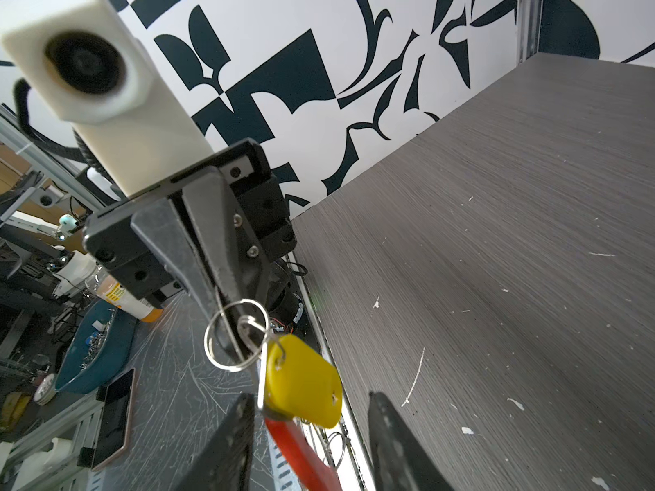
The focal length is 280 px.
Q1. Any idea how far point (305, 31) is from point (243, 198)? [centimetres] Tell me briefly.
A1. Point (305, 31) and point (243, 198) are 53.3 centimetres apart.

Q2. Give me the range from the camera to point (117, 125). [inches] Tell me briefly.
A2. The camera sees point (117, 125) at a depth of 4.5 inches.

